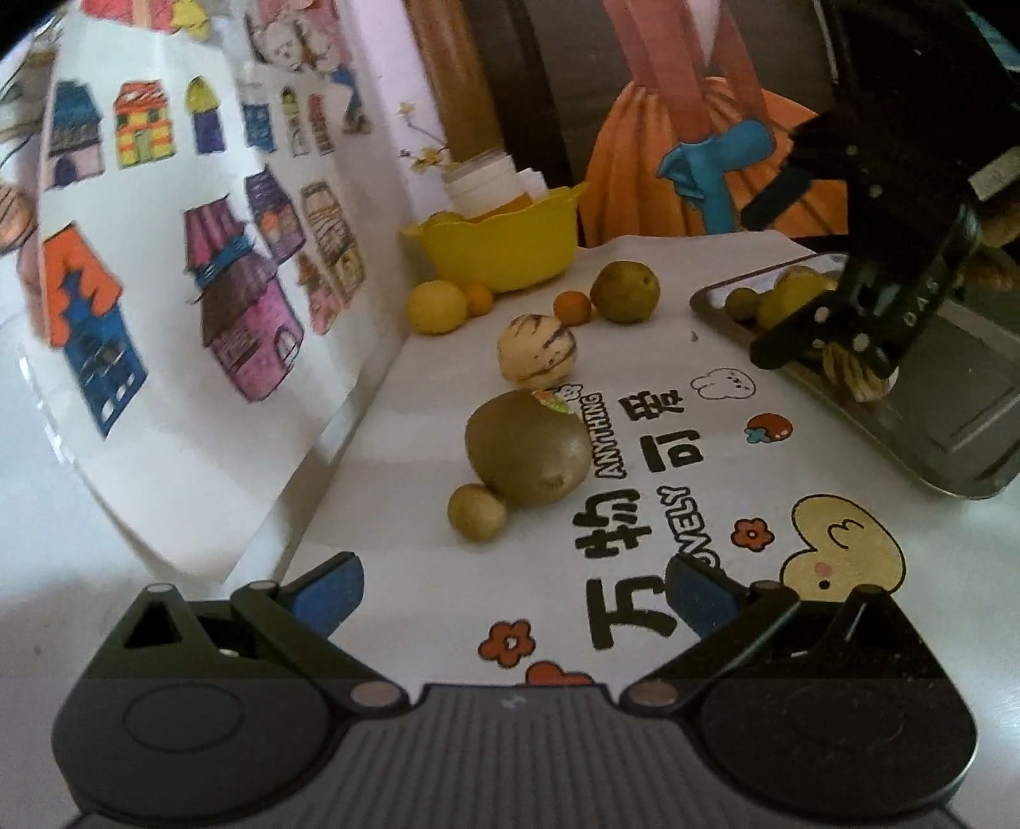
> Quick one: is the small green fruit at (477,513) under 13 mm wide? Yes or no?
no
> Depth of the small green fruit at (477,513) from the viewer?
about 0.202 m
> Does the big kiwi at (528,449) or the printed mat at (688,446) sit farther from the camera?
the printed mat
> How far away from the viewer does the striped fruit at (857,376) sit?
about 0.205 m
